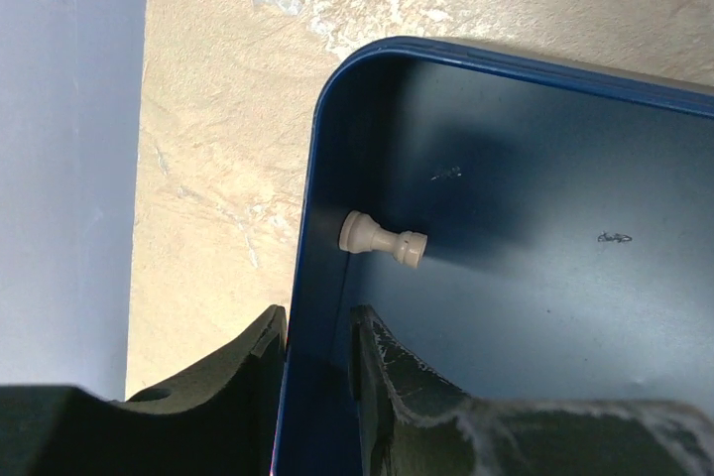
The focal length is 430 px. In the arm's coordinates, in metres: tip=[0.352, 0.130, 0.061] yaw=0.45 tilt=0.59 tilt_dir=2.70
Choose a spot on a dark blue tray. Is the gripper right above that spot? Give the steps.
Dark blue tray: pixel (499, 151)
Where the gripper would land: (366, 266)
Offset right in the picture: about 0.048 m
Offset up in the picture: about 0.053 m
Picture right, in the arm's axes = (cos(yaw), sin(yaw)) = (cos(0.45), sin(0.45)) = (0.900, 0.435)
Picture up, in the arm's axes = (-sin(yaw), cos(yaw)) = (-0.435, 0.900)
Move = offset right * picture right + offset up * picture up = 0.048 * (0.900, 0.435) + 0.053 * (-0.435, 0.900) = (0.020, 0.069) m
Goal = tip + move = (0.352, 0.130) + (0.020, 0.069) = (0.372, 0.199) m
Length of the move = sqrt(0.020^2 + 0.069^2) = 0.072 m
Lined up (within 0.02 m)? 0.072 >= 0.02, so no
